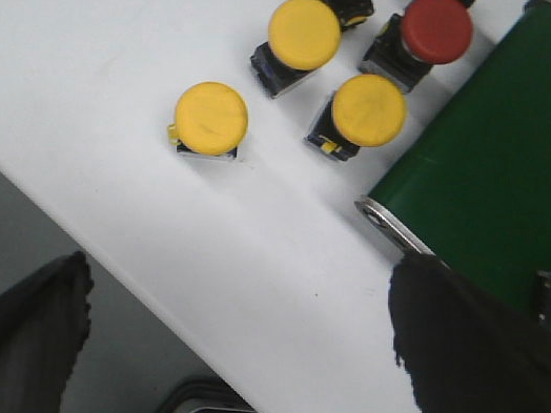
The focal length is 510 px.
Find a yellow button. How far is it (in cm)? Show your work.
Pixel: (304, 31)
Endpoints: (268, 33), (340, 33)
Apparent span = 340 - 268 = 72 px
Physical span ~ 3.7 cm
Depth = focal length * physical span / apparent span = 510 * 3.7 / 72 = 26.2 cm
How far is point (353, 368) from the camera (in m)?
0.327
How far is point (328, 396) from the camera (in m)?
0.325
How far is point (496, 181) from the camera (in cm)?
27.3
